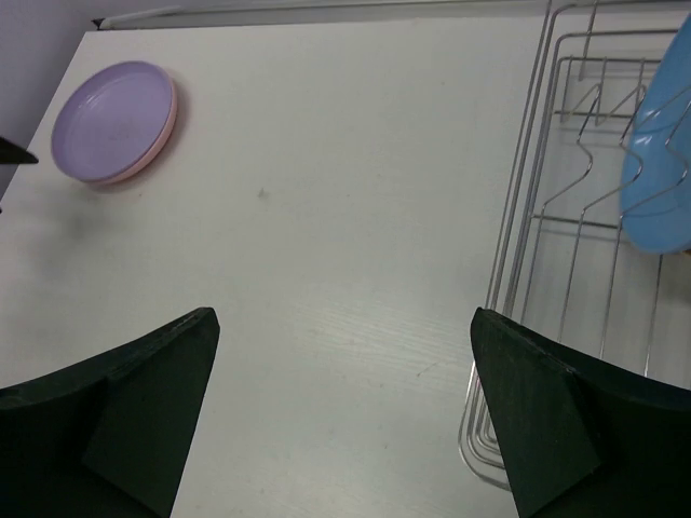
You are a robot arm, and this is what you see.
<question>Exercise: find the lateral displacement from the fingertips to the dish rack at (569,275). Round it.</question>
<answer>Measured sideways from the fingers, the position of the dish rack at (569,275) is 20 cm to the right.</answer>
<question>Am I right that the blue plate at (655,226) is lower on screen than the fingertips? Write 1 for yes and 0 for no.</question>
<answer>0.</answer>
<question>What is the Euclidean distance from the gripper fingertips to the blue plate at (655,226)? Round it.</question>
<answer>From the fingertips, the distance to the blue plate at (655,226) comes to 26 cm.</answer>
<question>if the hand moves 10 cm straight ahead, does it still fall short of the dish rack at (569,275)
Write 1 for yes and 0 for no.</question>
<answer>1</answer>
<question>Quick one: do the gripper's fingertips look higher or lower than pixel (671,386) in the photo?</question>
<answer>In the photo, the gripper's fingertips appear higher than pixel (671,386).</answer>
